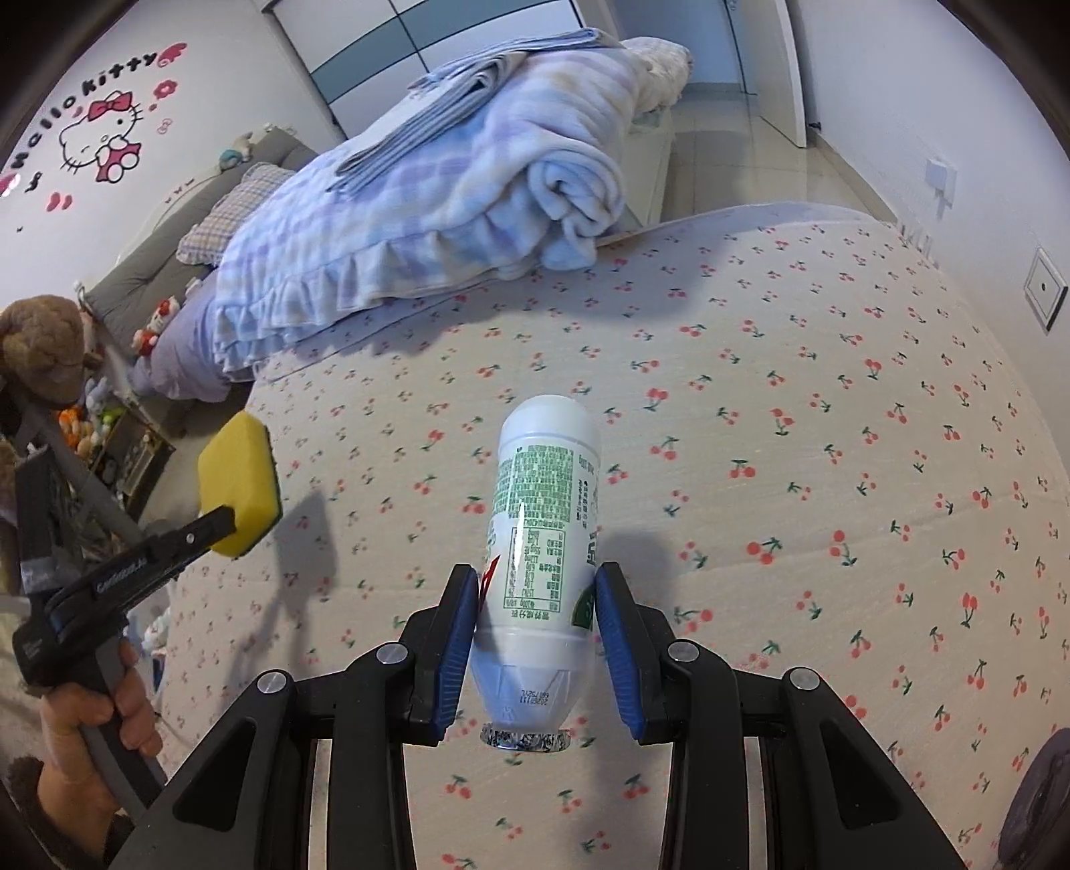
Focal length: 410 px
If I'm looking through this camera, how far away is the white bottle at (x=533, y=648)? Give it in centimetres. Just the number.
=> 9.5
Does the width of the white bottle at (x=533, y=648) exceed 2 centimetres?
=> yes
